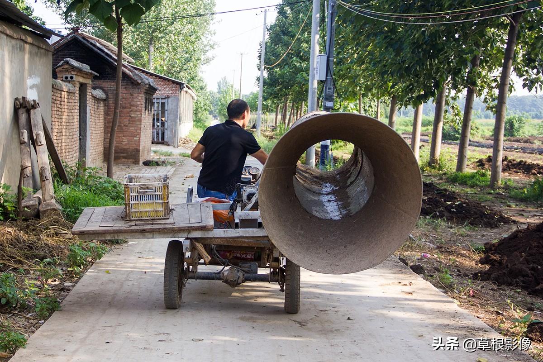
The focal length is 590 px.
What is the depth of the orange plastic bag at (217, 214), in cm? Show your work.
Opposite edges: (211, 197), (231, 227)
Physical size: about 34.5 cm
Apparent size = sqrt((231 - 211)^2 + (227 - 197)^2) = 36 px
Distance = focal length * physical size / apparent size = 590 * 34.5 / 36 = 565.4 cm
